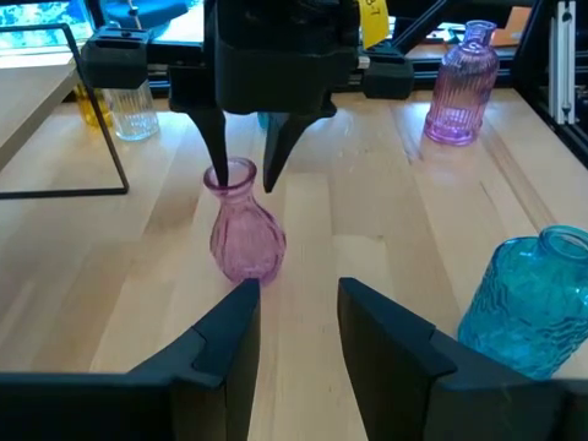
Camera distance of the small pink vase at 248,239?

29.5 cm.

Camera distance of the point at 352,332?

9.2 cm.

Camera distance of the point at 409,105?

55.7 cm.

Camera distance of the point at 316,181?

43.7 cm.

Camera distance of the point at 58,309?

31.4 cm.

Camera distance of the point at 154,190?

43.0 cm.

